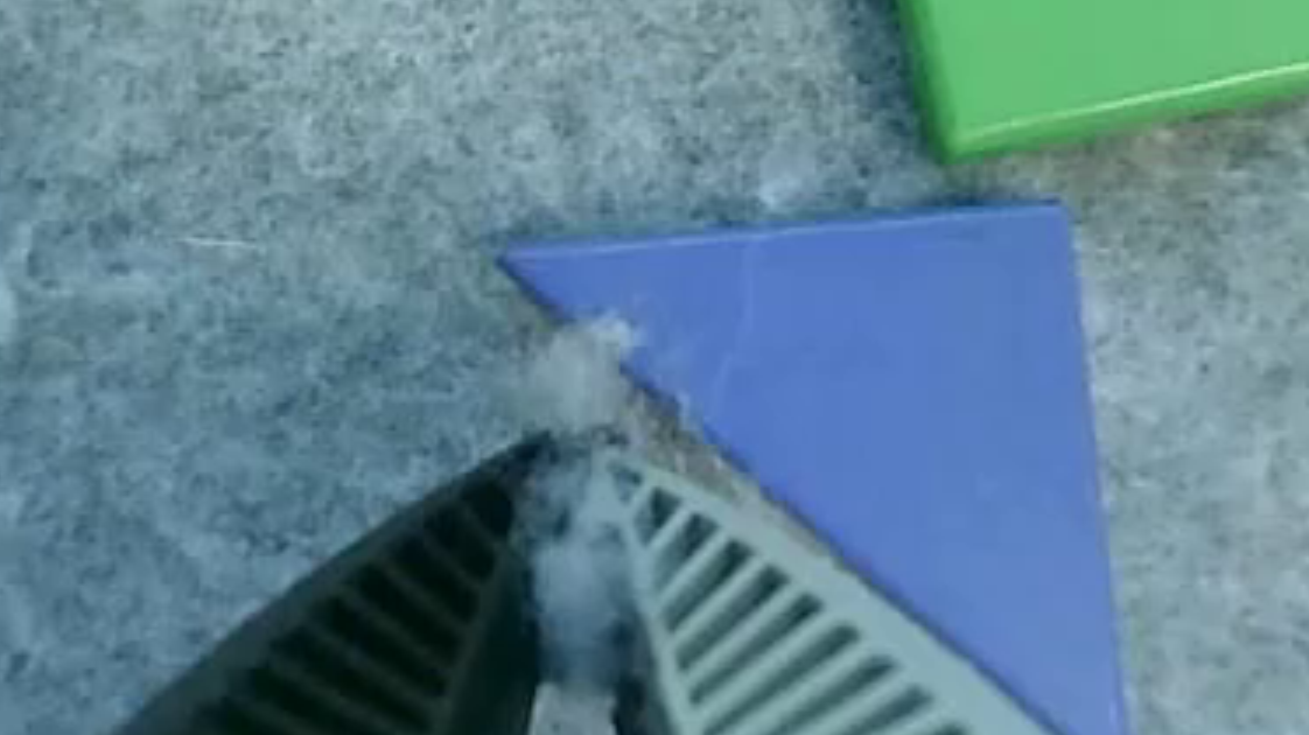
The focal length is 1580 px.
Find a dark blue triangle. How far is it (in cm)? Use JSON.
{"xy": [883, 362], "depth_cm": 12.7}
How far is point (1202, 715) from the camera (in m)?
0.130
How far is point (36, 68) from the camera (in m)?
0.146
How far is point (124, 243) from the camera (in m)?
0.143
